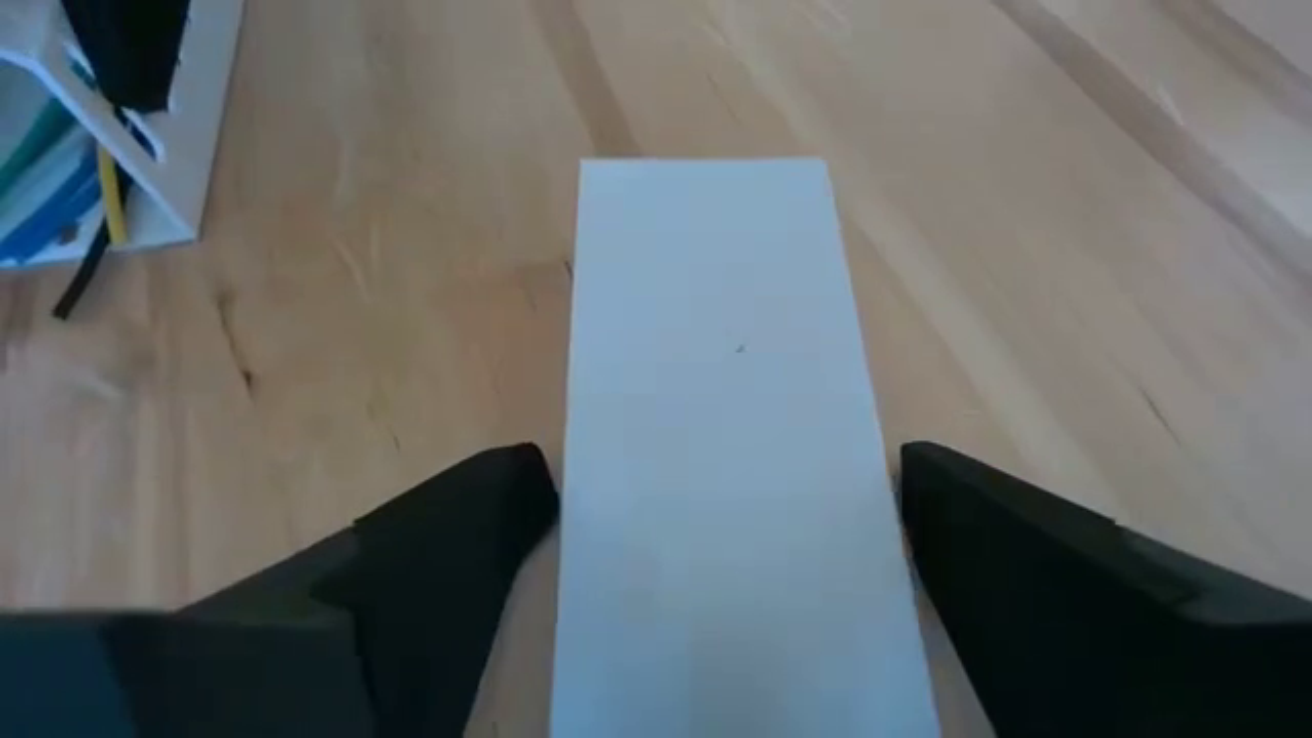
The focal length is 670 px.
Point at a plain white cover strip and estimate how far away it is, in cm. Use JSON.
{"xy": [741, 632], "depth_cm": 8.2}
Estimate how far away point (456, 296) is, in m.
0.12
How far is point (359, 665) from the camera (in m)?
0.06
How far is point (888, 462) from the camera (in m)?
0.10
